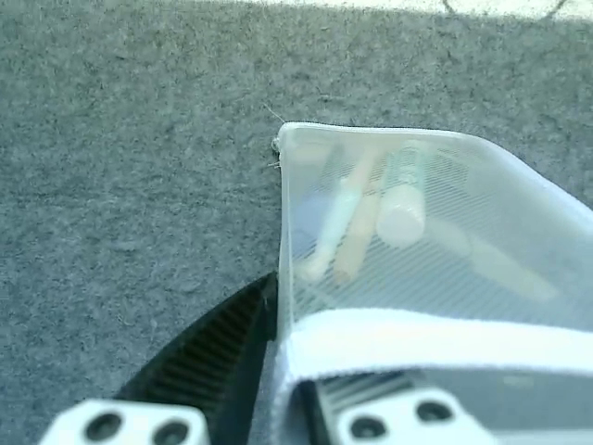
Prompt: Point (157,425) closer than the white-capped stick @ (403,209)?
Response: yes

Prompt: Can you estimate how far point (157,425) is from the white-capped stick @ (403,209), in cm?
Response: ~20.2cm

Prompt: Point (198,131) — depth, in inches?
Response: Point (198,131) sits about 10.7in away.

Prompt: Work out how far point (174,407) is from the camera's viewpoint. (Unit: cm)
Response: Maybe 8.0cm.

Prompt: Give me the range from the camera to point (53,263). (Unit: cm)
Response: 27.4cm.

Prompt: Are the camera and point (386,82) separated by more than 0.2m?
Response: yes

